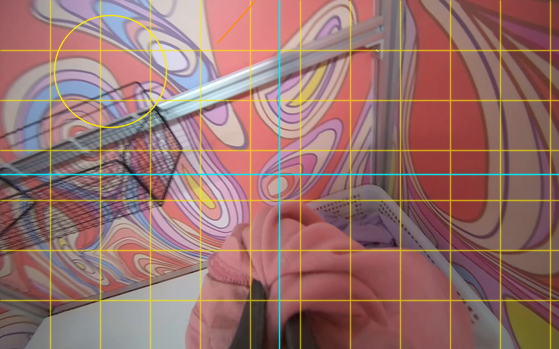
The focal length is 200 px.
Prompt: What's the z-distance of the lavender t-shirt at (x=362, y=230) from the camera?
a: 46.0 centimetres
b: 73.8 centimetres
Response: a

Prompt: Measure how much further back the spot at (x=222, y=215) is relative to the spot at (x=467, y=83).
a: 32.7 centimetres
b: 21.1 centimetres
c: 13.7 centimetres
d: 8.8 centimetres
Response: a

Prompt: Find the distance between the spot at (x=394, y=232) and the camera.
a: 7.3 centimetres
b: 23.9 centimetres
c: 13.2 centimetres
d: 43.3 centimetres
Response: d

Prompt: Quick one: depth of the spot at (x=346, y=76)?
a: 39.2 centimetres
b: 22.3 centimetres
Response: a

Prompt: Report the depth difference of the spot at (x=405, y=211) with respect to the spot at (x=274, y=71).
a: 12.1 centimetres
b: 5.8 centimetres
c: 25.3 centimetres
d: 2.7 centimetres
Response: a

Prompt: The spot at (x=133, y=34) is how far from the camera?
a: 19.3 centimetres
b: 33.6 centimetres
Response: b

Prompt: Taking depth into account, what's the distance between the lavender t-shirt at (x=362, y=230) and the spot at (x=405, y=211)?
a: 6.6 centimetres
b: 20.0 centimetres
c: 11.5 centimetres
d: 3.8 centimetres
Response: c

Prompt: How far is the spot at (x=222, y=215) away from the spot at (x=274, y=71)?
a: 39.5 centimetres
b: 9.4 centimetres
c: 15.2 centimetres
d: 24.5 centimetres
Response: a

